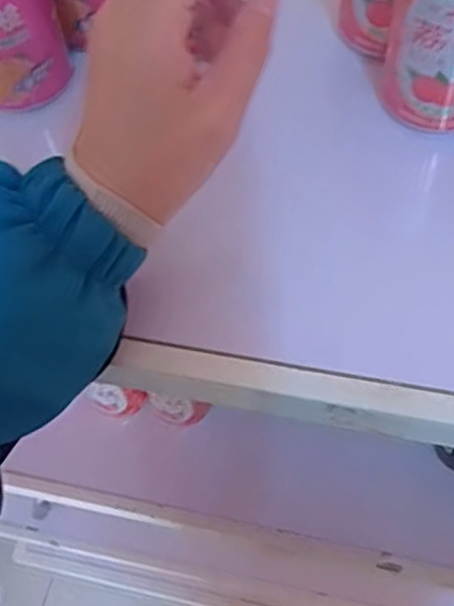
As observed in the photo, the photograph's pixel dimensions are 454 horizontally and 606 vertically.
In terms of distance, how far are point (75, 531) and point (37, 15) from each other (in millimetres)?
855

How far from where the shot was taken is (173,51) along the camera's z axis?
270mm

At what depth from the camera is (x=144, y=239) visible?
0.309 metres

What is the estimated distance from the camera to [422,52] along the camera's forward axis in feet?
1.169

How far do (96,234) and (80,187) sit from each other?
0.020 m

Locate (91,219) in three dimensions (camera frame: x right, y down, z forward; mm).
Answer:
(-56, -34, 292)

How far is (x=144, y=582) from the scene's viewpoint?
1.324 meters

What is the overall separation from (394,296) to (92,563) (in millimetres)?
1065

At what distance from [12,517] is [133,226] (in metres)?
0.833

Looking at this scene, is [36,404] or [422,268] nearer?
[36,404]

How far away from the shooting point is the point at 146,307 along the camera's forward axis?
0.437 metres

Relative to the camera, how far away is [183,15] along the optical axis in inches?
10.50

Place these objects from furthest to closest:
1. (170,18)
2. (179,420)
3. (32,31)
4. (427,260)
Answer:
(179,420), (427,260), (32,31), (170,18)

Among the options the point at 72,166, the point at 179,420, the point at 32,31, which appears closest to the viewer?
the point at 72,166

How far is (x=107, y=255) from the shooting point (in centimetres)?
29.6

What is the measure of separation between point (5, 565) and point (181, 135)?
1.263 m

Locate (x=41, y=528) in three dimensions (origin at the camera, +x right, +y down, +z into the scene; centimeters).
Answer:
(-28.0, 34.3, 104.5)

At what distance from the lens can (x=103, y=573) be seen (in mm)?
1346

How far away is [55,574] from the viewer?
134.6 cm

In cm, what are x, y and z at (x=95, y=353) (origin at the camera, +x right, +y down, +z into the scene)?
(-6.0, 2.3, 32.0)

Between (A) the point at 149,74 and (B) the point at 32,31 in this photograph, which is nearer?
(A) the point at 149,74

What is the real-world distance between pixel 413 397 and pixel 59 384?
16.5 cm

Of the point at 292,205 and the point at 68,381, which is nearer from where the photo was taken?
the point at 68,381
